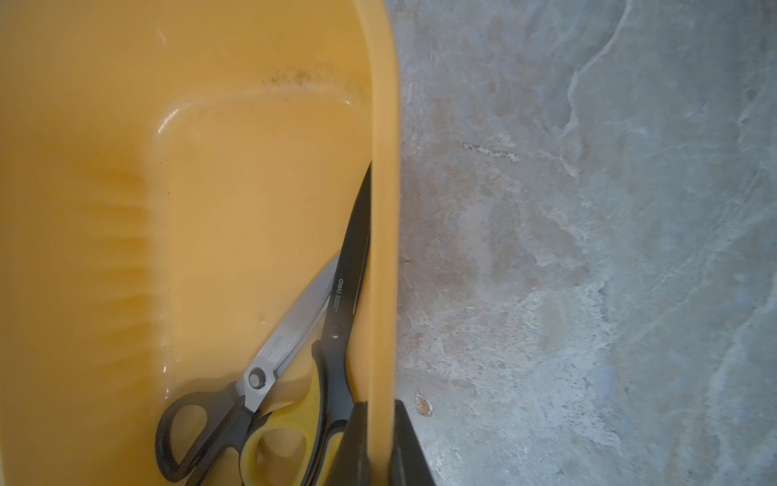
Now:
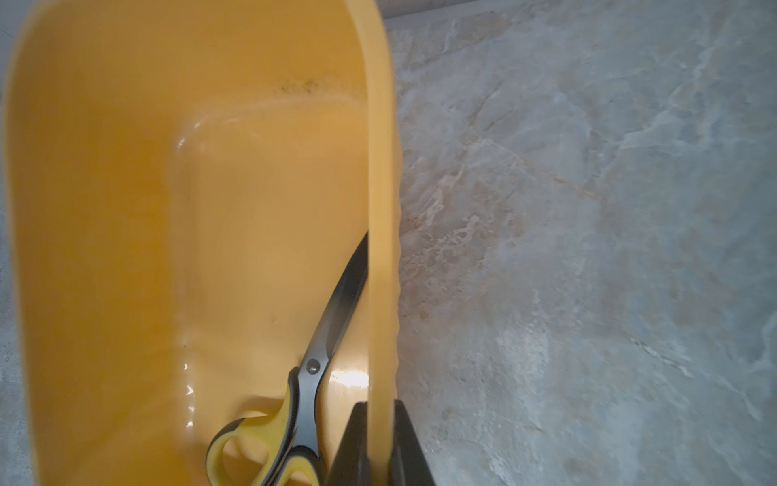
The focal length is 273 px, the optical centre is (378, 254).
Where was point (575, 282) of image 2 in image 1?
[406, 115]
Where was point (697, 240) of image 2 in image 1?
[498, 33]
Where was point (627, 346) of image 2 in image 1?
[459, 158]
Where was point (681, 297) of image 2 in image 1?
[494, 94]
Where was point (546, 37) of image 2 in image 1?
out of view
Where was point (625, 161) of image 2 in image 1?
out of view
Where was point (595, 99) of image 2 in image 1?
out of view
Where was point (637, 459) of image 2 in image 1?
[485, 253]
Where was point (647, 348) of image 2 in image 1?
[476, 152]
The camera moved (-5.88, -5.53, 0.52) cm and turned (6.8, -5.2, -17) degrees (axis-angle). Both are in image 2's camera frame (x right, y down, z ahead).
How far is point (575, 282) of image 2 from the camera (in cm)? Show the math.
In image 1: (406, 115)
Lens distortion: small, but non-square pixels can throw off triangulation
Estimated depth ≈ 14.2 cm
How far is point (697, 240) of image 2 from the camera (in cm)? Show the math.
In image 1: (498, 33)
Lens distortion: small, but non-square pixels can throw off triangulation
Estimated depth ≈ 13.2 cm
